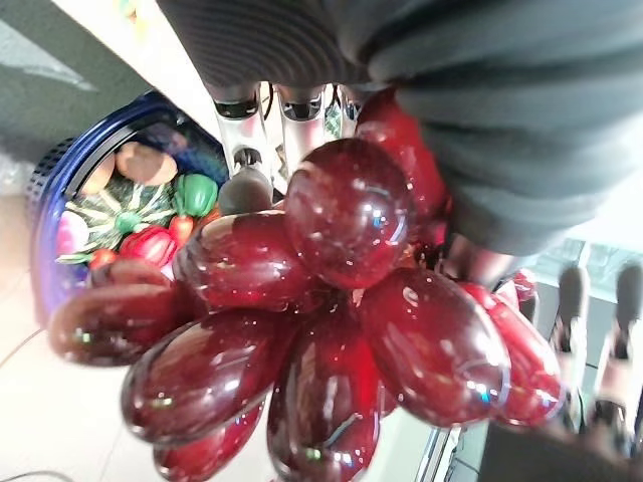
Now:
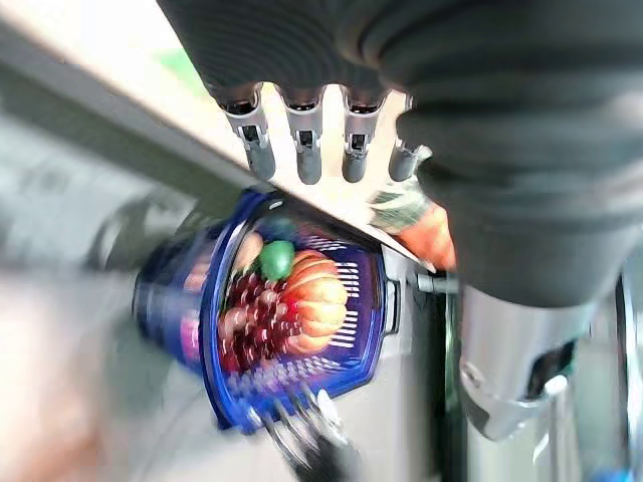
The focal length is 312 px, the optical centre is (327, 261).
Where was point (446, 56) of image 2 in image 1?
on the gripper
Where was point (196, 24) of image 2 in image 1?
on the gripper
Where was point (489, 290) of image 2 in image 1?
on the gripper
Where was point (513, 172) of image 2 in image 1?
on the gripper
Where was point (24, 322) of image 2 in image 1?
out of view
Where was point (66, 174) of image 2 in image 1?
out of view
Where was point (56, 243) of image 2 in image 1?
out of view
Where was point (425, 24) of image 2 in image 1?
on the gripper
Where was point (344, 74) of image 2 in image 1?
on the gripper
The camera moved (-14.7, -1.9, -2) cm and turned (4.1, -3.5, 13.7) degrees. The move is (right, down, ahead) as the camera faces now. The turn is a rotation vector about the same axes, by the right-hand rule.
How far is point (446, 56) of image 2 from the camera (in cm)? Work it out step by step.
In image 1: it moves with the camera, so can't triangulate
Estimated depth ~ 4.8 cm
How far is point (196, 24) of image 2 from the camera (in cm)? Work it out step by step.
In image 1: it moves with the camera, so can't triangulate
Estimated depth ~ 6.5 cm
